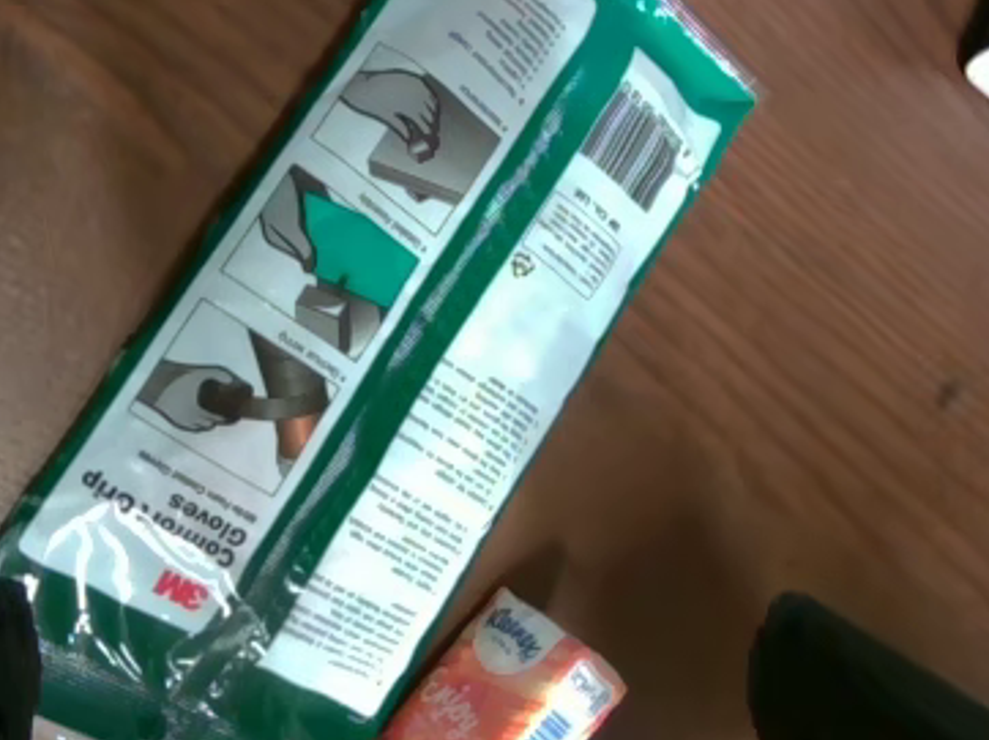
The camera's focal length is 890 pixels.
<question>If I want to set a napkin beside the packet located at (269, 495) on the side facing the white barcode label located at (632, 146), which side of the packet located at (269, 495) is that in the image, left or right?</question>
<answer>Right</answer>
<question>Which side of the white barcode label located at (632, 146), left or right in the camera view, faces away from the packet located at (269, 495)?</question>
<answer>Right</answer>
